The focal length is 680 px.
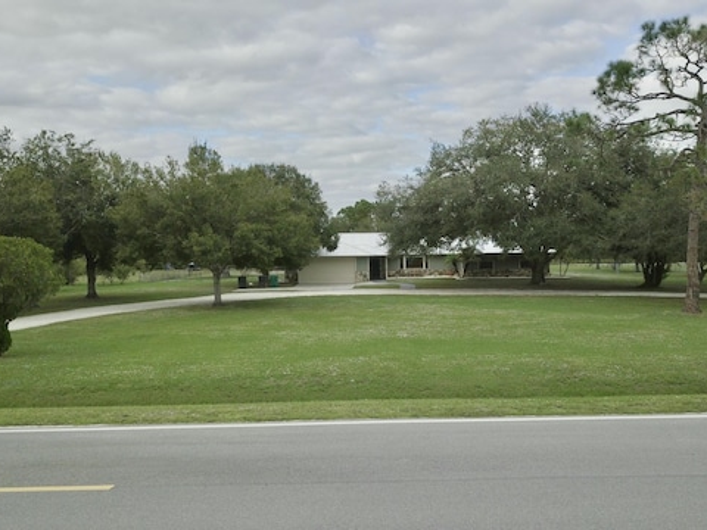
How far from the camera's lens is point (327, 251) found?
5870cm

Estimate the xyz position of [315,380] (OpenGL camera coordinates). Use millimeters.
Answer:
(-732, -2266, -13424)

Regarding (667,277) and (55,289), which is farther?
(667,277)

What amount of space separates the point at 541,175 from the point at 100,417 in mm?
34039

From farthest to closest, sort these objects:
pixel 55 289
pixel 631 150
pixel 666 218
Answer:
pixel 631 150 → pixel 666 218 → pixel 55 289

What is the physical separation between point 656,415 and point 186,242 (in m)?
24.9

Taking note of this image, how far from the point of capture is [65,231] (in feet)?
121

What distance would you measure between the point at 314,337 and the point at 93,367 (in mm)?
6360

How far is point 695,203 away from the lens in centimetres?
2447

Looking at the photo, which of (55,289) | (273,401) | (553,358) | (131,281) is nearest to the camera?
(273,401)

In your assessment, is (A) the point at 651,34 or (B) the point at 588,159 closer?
(A) the point at 651,34

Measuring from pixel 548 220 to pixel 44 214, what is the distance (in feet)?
84.1

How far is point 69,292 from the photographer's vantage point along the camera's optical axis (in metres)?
50.8

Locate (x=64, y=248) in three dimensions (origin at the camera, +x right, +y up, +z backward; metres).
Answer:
(-16.00, 0.94, -38.50)

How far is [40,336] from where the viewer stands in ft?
69.4

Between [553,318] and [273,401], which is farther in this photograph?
[553,318]

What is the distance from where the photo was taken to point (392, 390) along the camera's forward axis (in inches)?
499

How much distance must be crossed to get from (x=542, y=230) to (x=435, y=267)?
96.6 feet

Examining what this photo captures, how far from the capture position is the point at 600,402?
1027 centimetres

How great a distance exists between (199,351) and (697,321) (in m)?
16.0

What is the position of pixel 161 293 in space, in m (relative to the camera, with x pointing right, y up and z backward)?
(-12.56, -1.88, -45.27)

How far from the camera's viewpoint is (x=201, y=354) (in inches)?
660

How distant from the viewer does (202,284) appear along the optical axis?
58198mm
